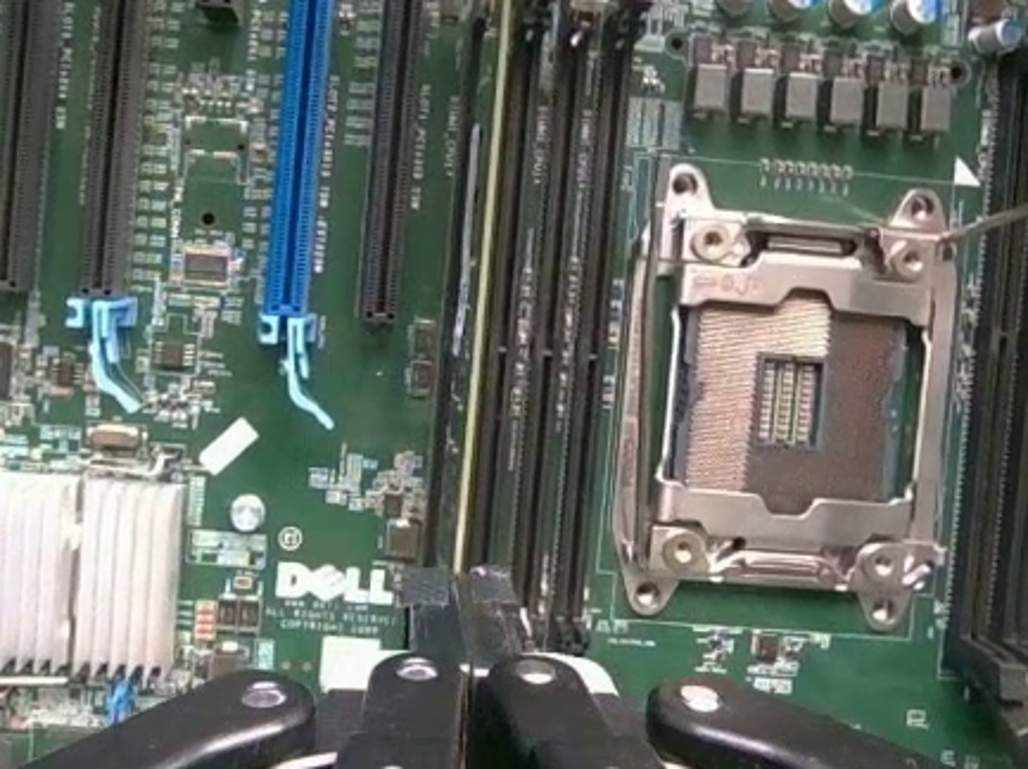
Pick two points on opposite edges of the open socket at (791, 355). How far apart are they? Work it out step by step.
Physical span ≈ 8.3 cm
Edges: (775, 584), (801, 222)
Apparent span = √((801 − 775)² + (584 − 222)²) = 363 px
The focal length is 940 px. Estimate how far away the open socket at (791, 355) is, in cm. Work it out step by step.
Depth = focal length × physical span ÷ apparent span = 940 × 8.3 ÷ 363 = 21.5 cm
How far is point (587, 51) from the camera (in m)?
0.209
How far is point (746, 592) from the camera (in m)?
0.216
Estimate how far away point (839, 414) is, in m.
0.214
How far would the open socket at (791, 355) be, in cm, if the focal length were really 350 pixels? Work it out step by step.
Depth = focal length × physical span ÷ apparent span = 350 × 8.3 ÷ 363 = 8.0 cm
